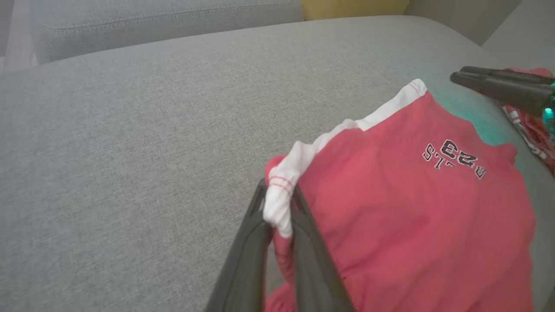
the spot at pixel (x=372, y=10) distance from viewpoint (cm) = 53.4
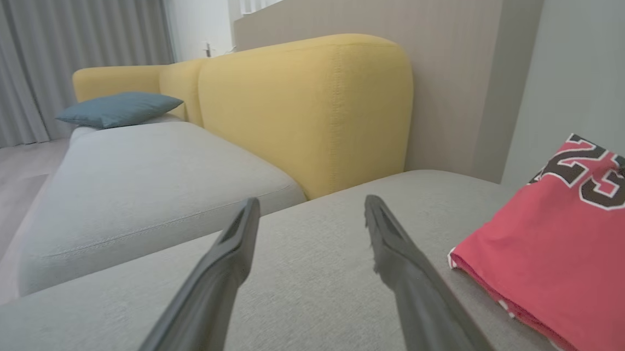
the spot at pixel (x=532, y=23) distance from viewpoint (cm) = 65.6
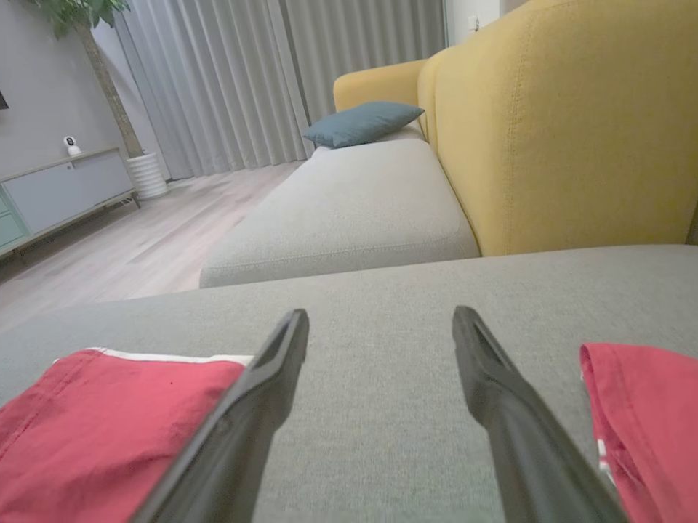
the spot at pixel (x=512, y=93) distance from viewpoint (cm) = 49.6
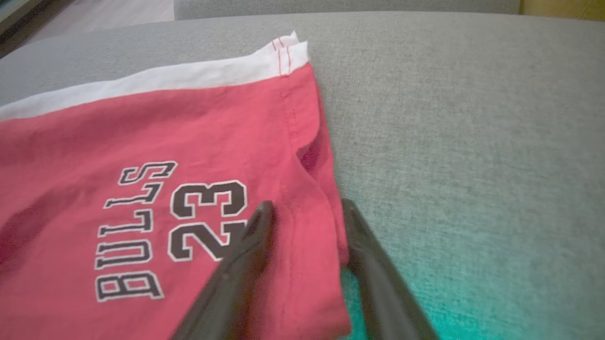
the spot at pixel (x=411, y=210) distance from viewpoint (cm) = 9.4
